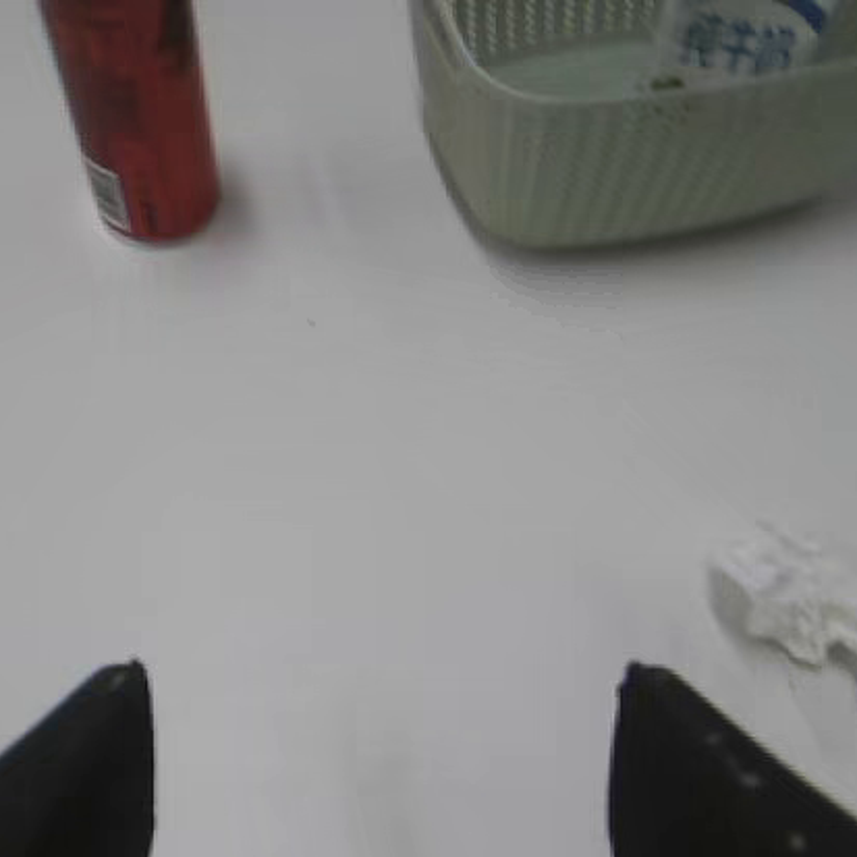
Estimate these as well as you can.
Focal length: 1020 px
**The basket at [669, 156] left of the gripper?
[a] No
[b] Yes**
[a]

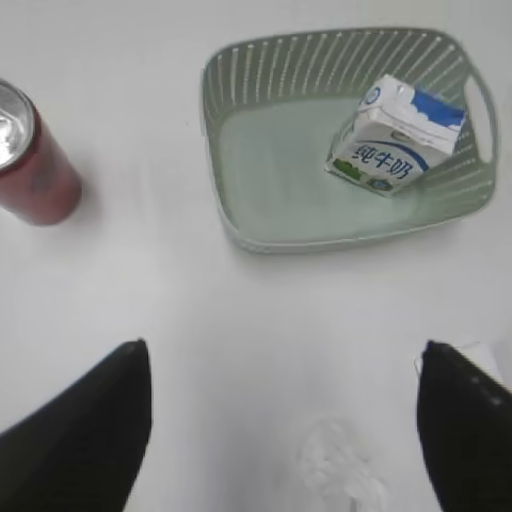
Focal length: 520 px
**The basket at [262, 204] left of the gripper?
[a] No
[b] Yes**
[b]

